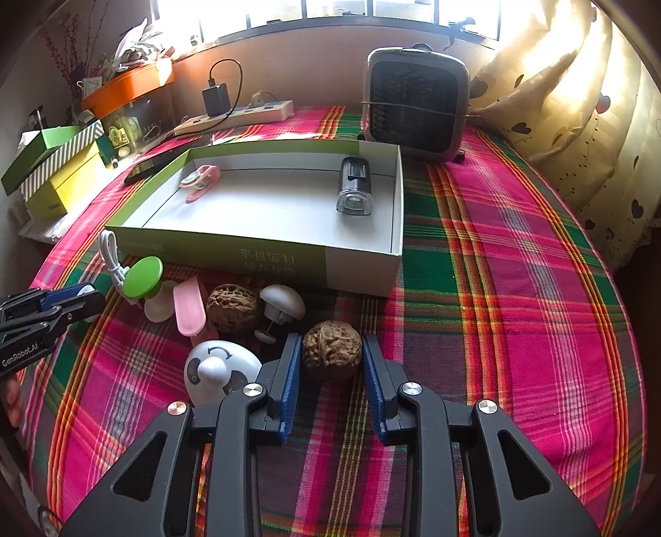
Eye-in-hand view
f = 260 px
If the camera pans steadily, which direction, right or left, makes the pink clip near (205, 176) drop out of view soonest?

right

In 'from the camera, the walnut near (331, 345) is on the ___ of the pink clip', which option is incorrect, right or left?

left

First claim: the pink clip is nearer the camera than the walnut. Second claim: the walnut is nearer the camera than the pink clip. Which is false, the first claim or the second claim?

the first claim

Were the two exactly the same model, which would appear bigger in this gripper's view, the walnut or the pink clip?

the walnut

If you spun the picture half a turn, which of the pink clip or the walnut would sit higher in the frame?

the walnut

